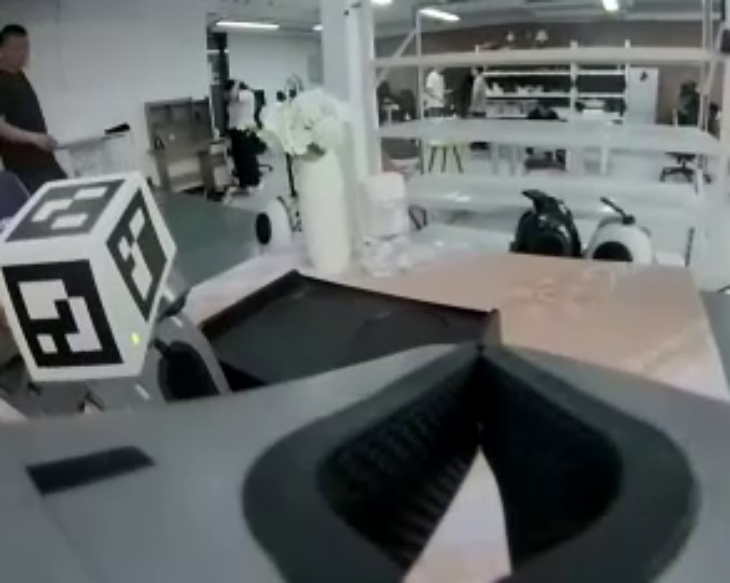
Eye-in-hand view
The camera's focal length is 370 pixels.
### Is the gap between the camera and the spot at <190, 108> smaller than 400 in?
yes

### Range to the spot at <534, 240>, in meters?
1.577

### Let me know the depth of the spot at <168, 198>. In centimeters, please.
433.1

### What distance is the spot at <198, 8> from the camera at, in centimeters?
421.5

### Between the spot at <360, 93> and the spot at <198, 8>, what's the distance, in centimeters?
398.2

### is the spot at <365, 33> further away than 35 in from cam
yes

